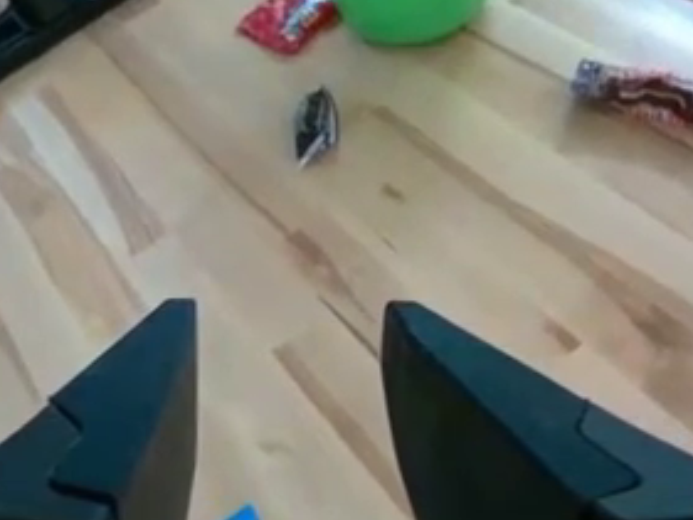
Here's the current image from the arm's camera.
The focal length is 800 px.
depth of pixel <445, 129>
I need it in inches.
~21.8 in
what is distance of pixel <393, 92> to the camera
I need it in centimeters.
~58.5 cm
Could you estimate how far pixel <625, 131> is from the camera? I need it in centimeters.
~52.6 cm
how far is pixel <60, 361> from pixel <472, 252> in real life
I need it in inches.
~10.5 in
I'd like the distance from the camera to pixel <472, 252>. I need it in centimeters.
~49.5 cm
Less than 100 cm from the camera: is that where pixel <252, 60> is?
yes
